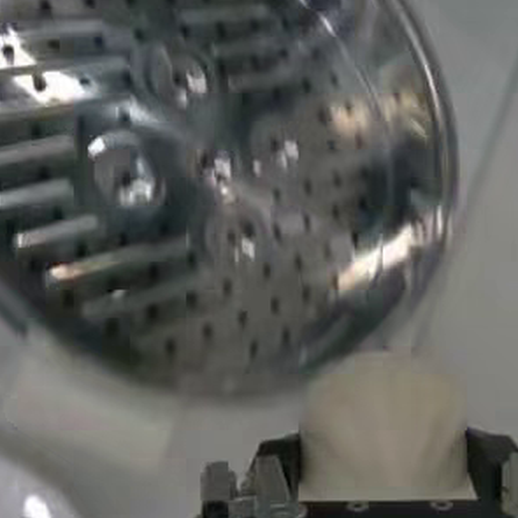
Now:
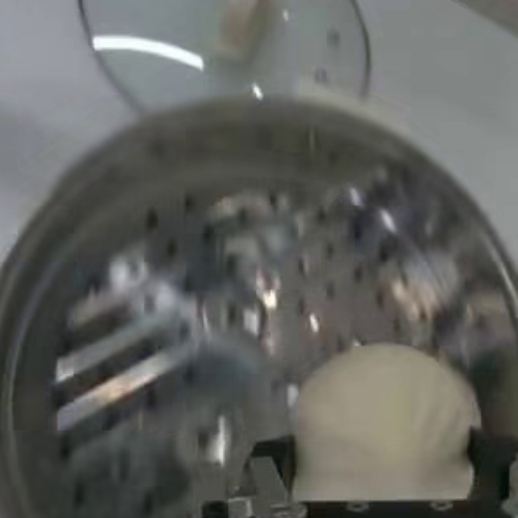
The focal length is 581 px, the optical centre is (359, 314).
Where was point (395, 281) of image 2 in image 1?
[339, 101]
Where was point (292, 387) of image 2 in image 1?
[221, 162]
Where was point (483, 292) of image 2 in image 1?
[416, 124]
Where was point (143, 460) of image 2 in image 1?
[61, 177]
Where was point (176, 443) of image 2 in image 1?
[97, 173]
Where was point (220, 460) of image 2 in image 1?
[135, 203]
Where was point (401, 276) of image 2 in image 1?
[345, 97]
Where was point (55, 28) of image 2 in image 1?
out of view
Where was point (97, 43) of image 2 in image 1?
out of view
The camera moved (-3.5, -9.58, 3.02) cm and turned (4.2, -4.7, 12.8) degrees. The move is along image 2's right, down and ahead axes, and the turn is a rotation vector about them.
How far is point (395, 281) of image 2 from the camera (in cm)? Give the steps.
Match in image 1: (339, 101)
Lens distortion: small
Without the rotation = (339, 101) rotated by (-4.2, 4.7, -12.8) degrees = (345, 152)
Parallax in y = 152 - 281 = -129 px
Pixels from centre = 152 - 314 = -162 px
Depth = (focal length * move down - pixels from centre * move ahead) / parallax = (581 * (-9.58) - (-162) * 3.02) / (-129) = (-5565.98 - (-489.24)) / (-129) = -5076.74 / (-129) = 39.4 cm
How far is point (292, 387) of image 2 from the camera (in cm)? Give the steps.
Match in image 1: (221, 162)
Lens distortion: small
Without the rotation = (221, 162) rotated by (-4.2, 4.7, -12.8) degrees = (247, 236)
Parallax in y = 236 - 387 = -151 px
Pixels from centre = 236 - 314 = -78 px
Depth = (focal length * move down - pixels from centre * move ahead) / parallax = (581 * (-9.58) - (-78) * 3.02) / (-151) = (-5565.98 - (-235.56)) / (-151) = -5330.42 / (-151) = 35.3 cm
